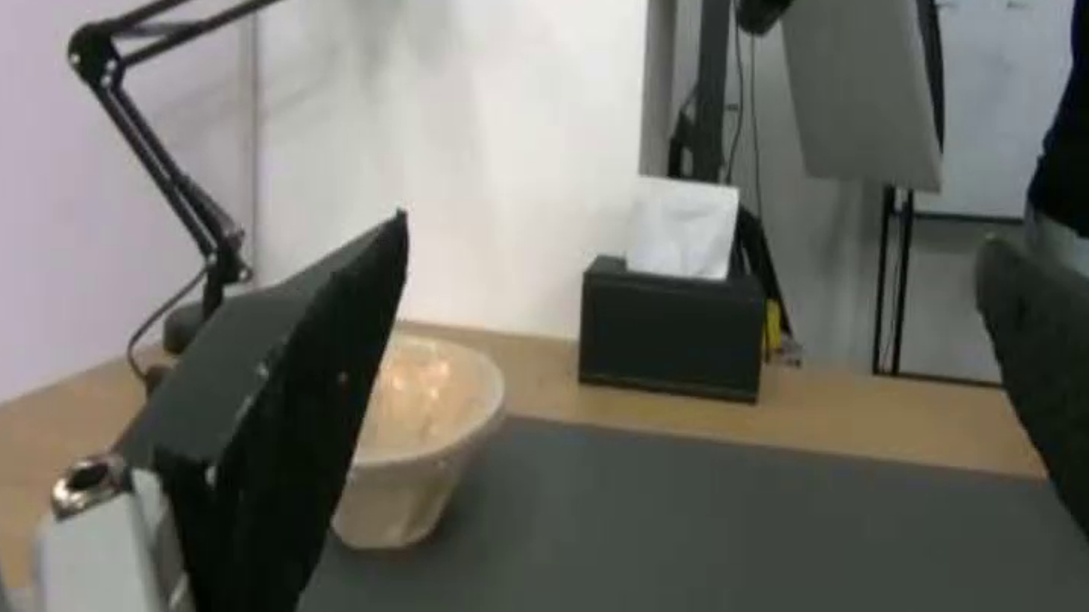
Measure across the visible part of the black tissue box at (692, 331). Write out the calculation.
Actual size ≈ 19.3 cm
Edge pixels: (582, 318), (761, 340)
Size in pixels = √((761 − 582)² + (340 − 318)²) = 180 px
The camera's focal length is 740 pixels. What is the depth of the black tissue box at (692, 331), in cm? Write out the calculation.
Distance from the camera = focal length × actual size ÷ size in pixels = 740 × 19.3 ÷ 180 = 79.3 cm
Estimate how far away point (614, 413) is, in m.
0.727
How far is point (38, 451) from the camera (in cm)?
56.5
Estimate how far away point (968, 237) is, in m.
2.842
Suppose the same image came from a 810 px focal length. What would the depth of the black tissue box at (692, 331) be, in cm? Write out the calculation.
Distance from the camera = focal length × actual size ÷ size in pixels = 810 × 19.3 ÷ 180 = 86.8 cm
